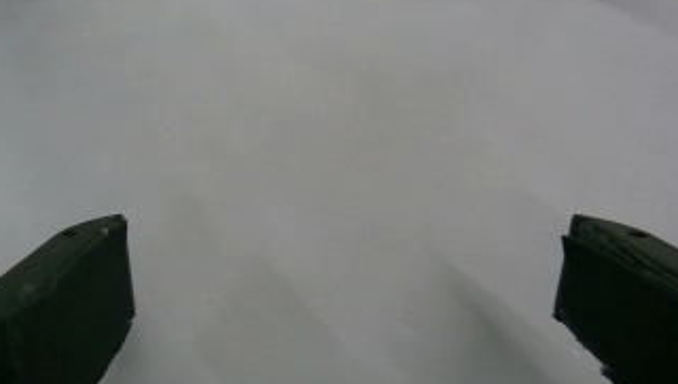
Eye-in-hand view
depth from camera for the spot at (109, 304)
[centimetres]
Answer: About 7.7 centimetres from the camera.
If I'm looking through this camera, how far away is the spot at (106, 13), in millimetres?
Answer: Somewhere near 162 millimetres.
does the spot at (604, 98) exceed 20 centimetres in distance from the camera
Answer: No
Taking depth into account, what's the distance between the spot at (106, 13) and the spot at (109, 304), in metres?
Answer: About 0.127 metres, straight-line.
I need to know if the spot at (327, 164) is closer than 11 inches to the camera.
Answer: Yes
